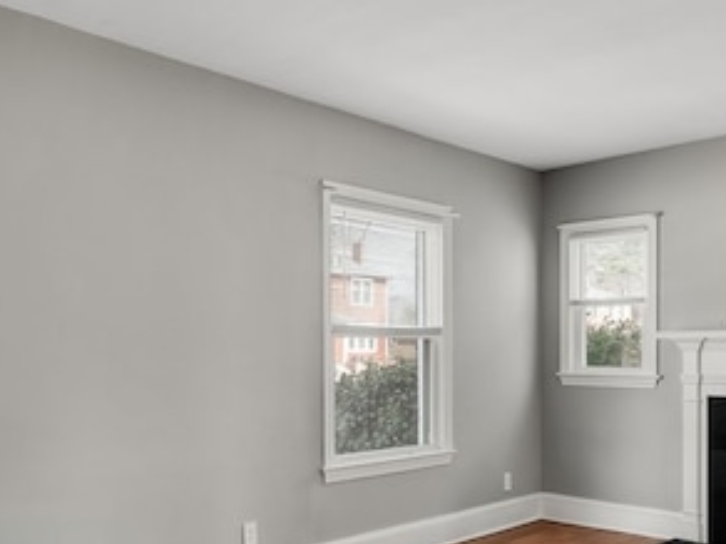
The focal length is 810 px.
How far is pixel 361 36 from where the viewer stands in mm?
3708

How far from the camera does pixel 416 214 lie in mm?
5231

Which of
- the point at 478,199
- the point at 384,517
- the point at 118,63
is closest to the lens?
the point at 118,63

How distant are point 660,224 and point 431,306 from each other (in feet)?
5.54

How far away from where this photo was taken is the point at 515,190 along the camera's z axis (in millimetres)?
6077

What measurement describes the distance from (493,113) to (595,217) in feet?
5.12

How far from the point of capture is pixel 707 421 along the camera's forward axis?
5181 millimetres

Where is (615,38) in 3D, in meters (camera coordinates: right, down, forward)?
(1.13, -1.04, 3.74)

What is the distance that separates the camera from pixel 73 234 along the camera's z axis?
11.7ft

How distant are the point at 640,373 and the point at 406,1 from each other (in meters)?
3.33

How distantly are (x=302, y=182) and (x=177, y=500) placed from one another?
6.00 ft

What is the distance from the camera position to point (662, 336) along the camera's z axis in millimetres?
5386

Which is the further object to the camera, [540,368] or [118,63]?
[540,368]

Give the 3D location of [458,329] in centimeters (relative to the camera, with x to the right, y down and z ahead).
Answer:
(65, 40, 547)

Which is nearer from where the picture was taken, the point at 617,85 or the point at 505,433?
the point at 617,85

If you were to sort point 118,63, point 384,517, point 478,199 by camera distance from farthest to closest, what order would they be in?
point 478,199 > point 384,517 > point 118,63

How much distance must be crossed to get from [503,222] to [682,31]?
2412 mm

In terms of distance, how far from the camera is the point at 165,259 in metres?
3.87

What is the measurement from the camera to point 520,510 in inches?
229

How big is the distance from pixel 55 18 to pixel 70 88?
0.28m

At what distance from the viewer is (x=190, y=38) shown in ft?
12.3

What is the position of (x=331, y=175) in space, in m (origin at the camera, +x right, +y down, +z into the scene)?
(-0.18, -0.54, 4.71)
